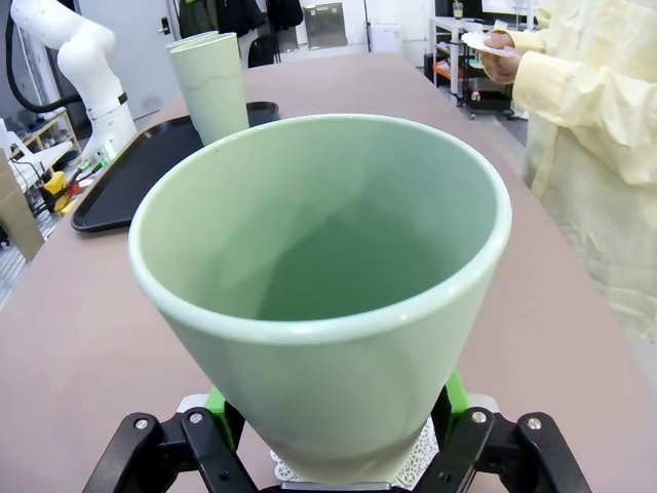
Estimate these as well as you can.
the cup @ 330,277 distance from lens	142mm.
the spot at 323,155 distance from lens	115mm.
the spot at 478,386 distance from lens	203mm.
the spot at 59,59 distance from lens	586mm.
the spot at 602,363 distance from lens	196mm.
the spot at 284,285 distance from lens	139mm.
